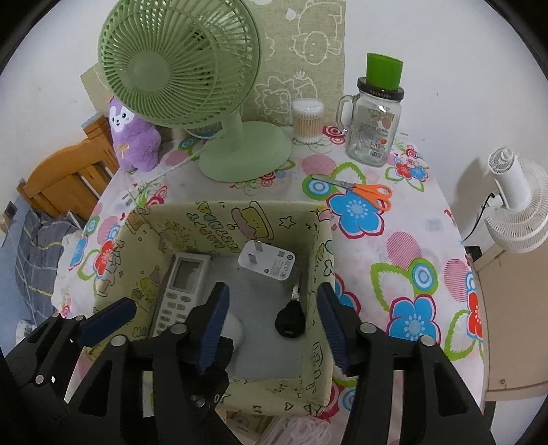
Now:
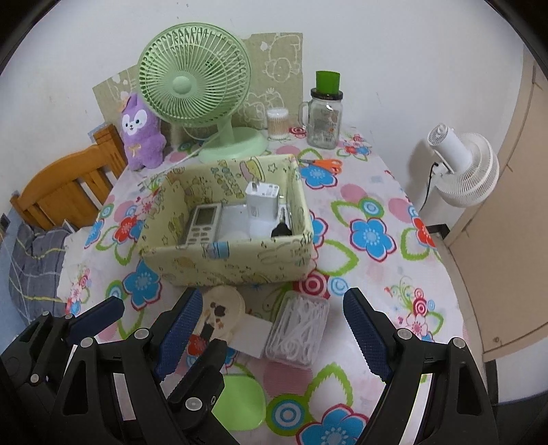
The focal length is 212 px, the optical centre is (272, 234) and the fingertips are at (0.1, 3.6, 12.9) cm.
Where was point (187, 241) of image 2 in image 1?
[160, 312]
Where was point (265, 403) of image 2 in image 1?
out of view
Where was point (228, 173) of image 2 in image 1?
[215, 222]
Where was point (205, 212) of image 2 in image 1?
[188, 268]
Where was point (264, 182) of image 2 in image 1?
[272, 244]
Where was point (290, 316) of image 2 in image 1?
[281, 435]
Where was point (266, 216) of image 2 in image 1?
[274, 288]
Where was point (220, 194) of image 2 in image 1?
[208, 245]
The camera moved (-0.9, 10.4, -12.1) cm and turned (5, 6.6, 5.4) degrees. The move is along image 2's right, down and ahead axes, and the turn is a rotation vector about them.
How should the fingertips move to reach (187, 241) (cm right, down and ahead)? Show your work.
In image 1: (160, 312)
Lens distortion: too large to triangulate
Depth ≈ 29.5 cm
Right of the camera ≈ -12.6 cm
Down from the camera ≈ 1.0 cm
Offset = (right, down, depth) − fingertips = (-12.6, 1.0, 29.5) − (0.1, 3.6, 12.9) = (-12.7, -2.6, 16.6) cm
Would the fingertips close on that exact spot? no
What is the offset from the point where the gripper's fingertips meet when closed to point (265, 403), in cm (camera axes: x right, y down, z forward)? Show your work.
In image 1: out of view, so can't triangulate
Depth ≈ 18.1 cm
Right of the camera ≈ -0.8 cm
Down from the camera ≈ 19.0 cm
Offset = (right, down, depth) − fingertips = (-0.8, 19.0, 18.1) − (0.1, 3.6, 12.9) = (-0.9, 15.4, 5.2) cm
Would the fingertips close on that exact spot? no
